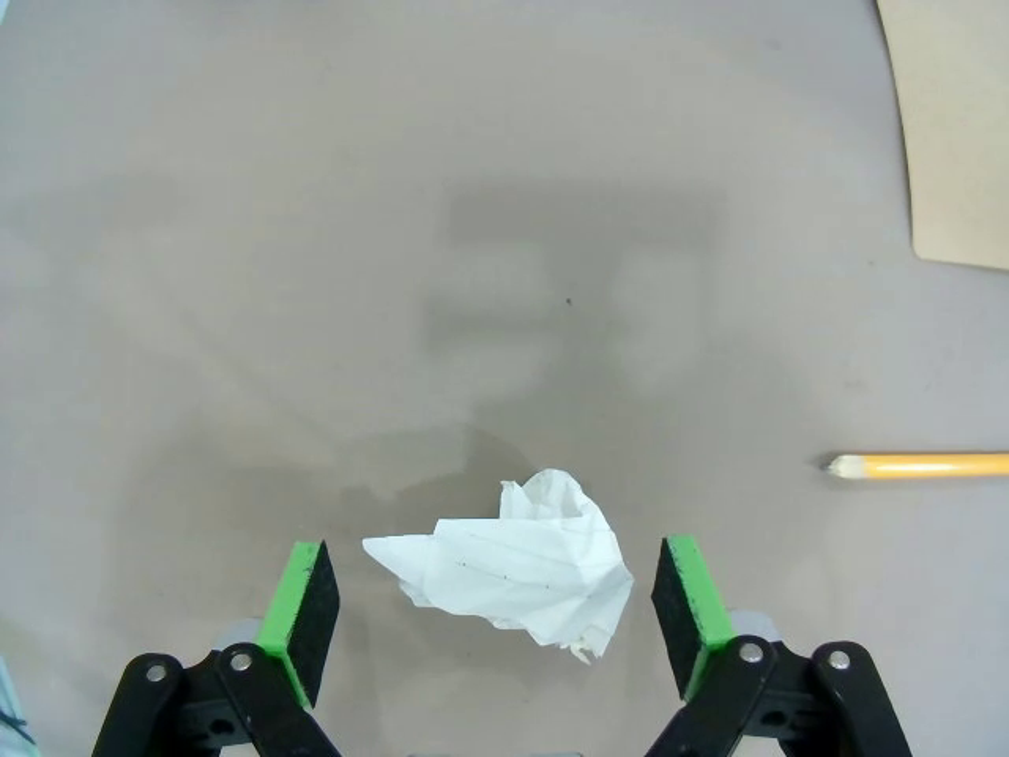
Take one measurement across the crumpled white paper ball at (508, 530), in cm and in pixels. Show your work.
Real size ≈ 3.5 cm
Opposite edges: (479, 617), (525, 481)
Apparent size = sqrt((525 - 479)^2 + (617 - 481)^2) = 144 px
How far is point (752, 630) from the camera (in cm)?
9.8
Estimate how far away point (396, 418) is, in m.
0.164
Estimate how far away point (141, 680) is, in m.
0.077
